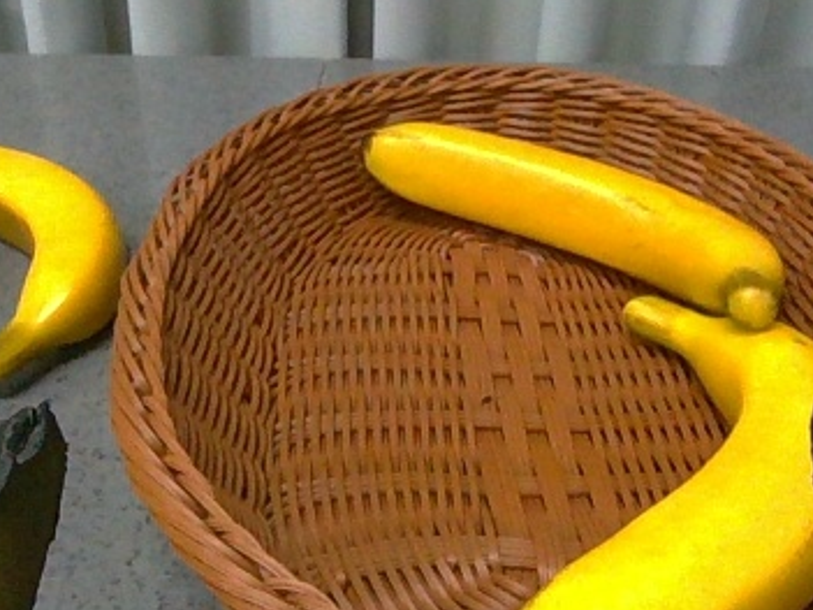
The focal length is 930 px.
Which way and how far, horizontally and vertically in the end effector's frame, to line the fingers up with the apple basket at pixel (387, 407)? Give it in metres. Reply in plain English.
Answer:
To line the gripper up with the apple basket at pixel (387, 407) in its own frame, it should move 0.010 m to the right and 0.149 m down.
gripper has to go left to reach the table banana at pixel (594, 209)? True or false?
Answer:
false
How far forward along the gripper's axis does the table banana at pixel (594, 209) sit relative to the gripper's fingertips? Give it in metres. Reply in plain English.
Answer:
For the fingertips to be even with the table banana at pixel (594, 209), the arm must advance 0.255 m.
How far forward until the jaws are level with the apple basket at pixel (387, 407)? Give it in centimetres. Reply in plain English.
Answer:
Projected onto the approach axis, the distance from the fingertips to the apple basket at pixel (387, 407) comes to 17.2 cm.
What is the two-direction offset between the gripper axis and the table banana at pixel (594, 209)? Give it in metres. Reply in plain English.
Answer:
The alignment correction needed for the table banana at pixel (594, 209) in the gripper's frame is 0.098 m to the right and 0.116 m down.
